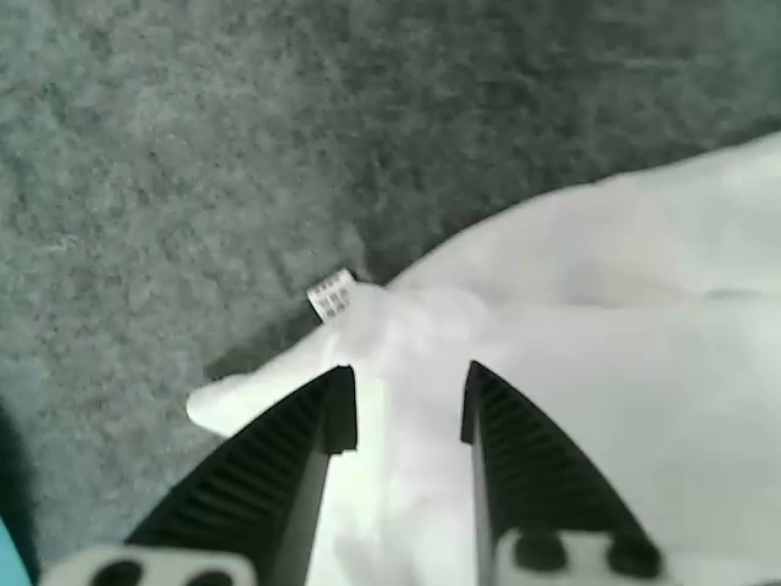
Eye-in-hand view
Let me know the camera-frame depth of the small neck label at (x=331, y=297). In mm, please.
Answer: 159 millimeters
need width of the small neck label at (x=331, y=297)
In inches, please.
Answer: 0.6 inches
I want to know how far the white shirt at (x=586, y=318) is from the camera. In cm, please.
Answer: 16.2 centimeters
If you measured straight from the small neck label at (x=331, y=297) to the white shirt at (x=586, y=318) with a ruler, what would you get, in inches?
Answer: 2.9 inches
